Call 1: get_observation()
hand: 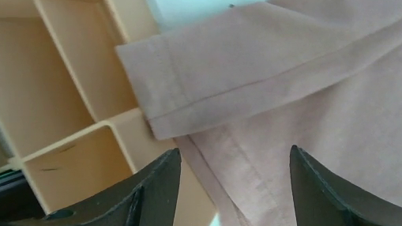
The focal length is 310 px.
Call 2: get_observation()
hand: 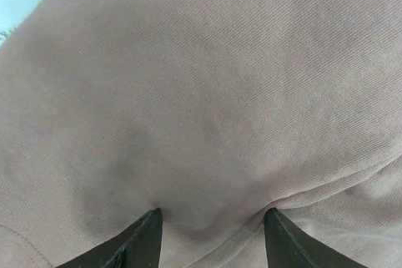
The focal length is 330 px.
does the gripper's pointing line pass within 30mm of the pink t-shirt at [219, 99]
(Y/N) N
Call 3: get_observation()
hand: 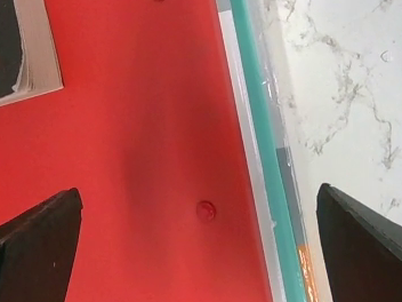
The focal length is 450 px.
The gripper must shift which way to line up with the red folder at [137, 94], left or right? Left
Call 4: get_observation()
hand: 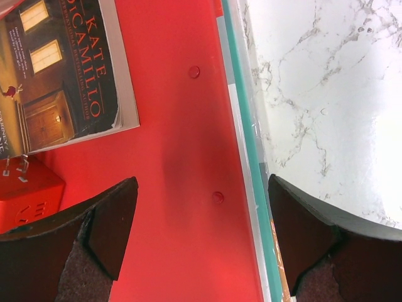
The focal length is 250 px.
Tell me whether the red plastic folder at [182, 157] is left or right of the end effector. Left
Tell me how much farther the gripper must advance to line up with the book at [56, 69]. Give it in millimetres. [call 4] Approx. 103mm
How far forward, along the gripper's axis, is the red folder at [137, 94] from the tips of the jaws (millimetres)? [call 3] Approx. 50mm
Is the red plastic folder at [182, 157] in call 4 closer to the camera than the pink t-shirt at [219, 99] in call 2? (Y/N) N
